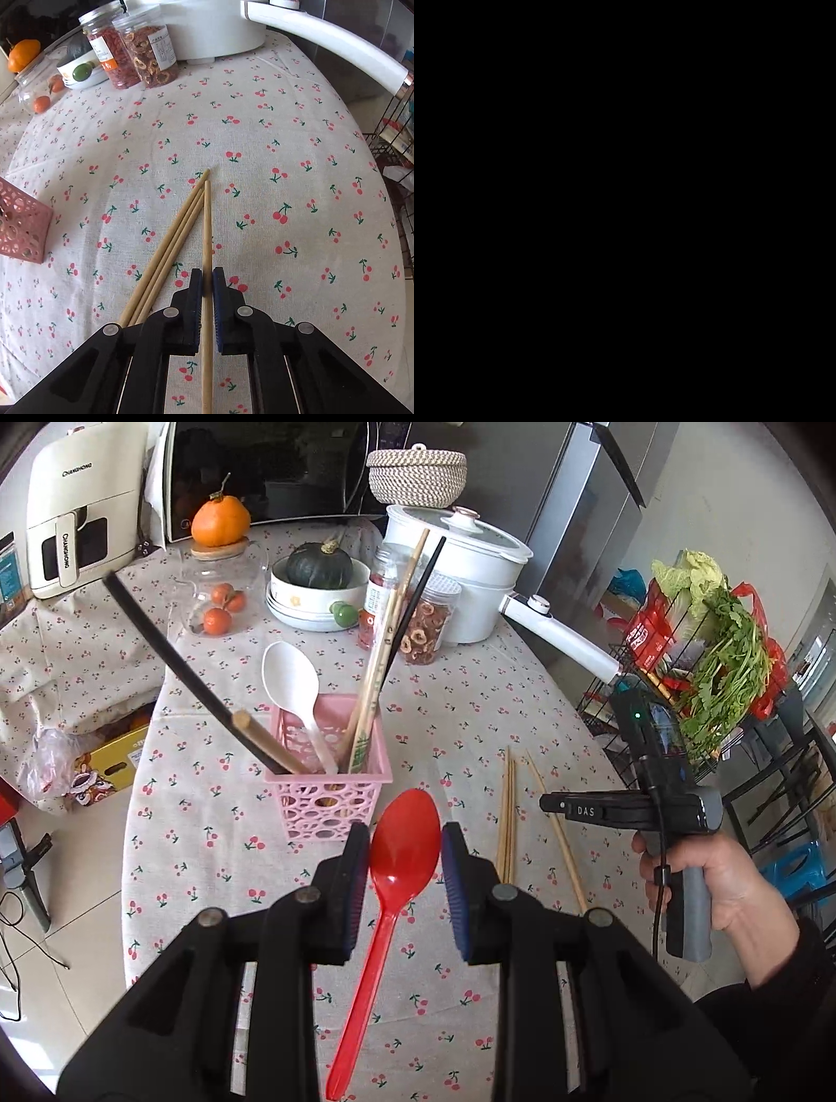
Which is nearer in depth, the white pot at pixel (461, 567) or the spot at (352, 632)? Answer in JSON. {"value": "white pot at pixel (461, 567)"}
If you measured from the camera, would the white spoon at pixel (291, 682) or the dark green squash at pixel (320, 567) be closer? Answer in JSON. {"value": "white spoon"}
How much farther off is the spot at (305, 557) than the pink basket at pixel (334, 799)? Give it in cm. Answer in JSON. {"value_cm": 14.5}
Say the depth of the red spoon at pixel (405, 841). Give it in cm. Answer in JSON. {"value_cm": 11.8}
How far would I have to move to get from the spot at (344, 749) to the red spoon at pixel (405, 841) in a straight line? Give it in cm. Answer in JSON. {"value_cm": 13.1}
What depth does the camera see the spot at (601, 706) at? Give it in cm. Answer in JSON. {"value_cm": 58.9}
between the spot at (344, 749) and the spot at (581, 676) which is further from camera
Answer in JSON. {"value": "spot at (581, 676)"}
